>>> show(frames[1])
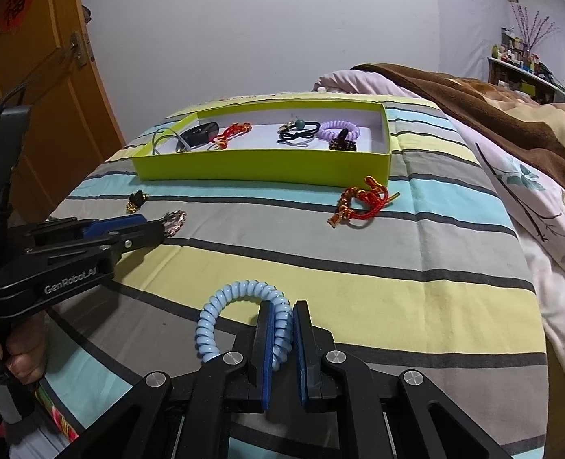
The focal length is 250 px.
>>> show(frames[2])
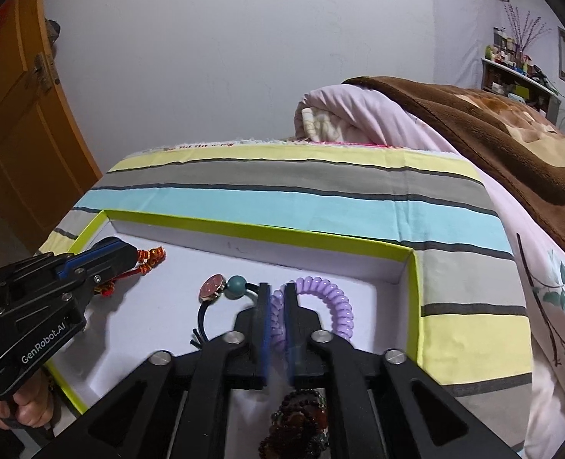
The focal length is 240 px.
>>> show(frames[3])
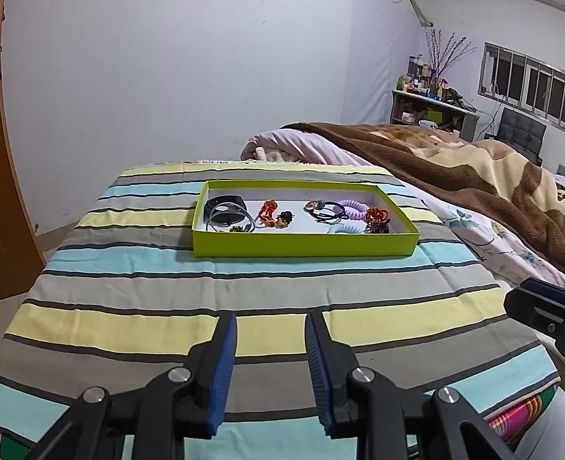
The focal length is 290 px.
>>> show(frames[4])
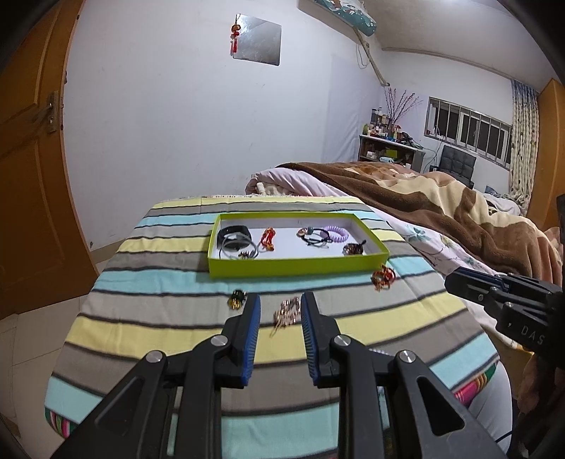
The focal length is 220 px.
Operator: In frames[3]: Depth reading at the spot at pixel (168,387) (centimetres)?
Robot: 6.7
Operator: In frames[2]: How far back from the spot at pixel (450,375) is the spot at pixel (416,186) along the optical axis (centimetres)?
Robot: 11.0
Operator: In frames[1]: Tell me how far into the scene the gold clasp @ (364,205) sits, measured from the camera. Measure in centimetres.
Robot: 18.0
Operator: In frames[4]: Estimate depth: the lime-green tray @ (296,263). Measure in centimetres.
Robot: 29.7
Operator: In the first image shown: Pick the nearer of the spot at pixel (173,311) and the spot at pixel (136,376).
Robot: spot at pixel (136,376)
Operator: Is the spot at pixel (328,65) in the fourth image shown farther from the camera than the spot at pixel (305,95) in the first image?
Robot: yes
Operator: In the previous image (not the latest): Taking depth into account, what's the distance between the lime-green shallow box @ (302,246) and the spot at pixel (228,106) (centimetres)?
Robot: 133.6
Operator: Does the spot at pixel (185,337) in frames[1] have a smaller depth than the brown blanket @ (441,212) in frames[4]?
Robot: yes
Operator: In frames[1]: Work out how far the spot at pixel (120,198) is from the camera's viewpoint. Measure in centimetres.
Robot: 25.3
